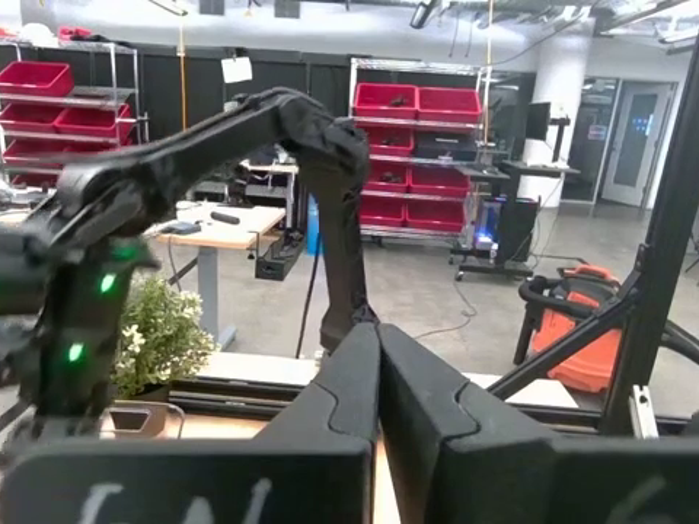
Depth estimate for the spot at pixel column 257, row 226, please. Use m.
Its depth is about 2.114 m.

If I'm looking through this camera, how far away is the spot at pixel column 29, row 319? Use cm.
It's 33.1 cm away.

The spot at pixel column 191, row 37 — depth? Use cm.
463.5 cm or so.

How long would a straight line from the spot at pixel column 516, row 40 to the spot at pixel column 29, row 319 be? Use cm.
Around 532.4 cm, point to point.

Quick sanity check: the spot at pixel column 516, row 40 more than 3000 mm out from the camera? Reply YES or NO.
YES

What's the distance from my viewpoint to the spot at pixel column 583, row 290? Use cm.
Close to 234.1 cm.

